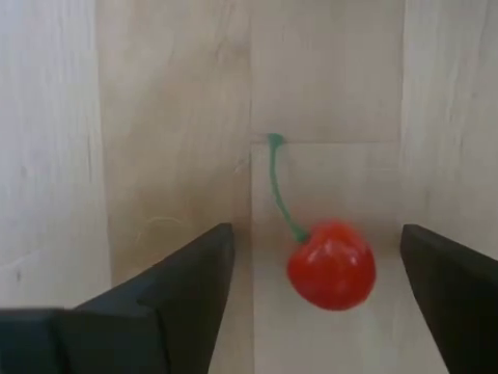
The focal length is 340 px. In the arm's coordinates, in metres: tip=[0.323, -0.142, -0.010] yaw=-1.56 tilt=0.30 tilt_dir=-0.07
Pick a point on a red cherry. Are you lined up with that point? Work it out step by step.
Red cherry: at (331, 264)
Going straight down, the gripper lands at: (312, 243)
Offset right in the picture ≈ 0.003 m
Offset up in the picture ≈ -0.003 m
Picture right, in the arm's axes = (cos(yaw), sin(yaw)) = (cos(-1.56), sin(-1.56)) = (0.011, -1.000)
Picture up, in the arm's axes = (-sin(yaw), cos(yaw)) = (1.000, 0.011)
Move = offset right × picture right + offset up × picture up = 0.003 × (0.011, -1.000) + (-0.003) × (1.000, 0.011) = (-0.003, -0.003) m
Goal = tip + move = (0.323, -0.142) + (-0.003, -0.003) = (0.320, -0.145) m
Distance to move = √((-0.003)² + (-0.003)²) = 0.004 m
Lined up (within 0.02 m)? 0.004 < 0.02, so yes
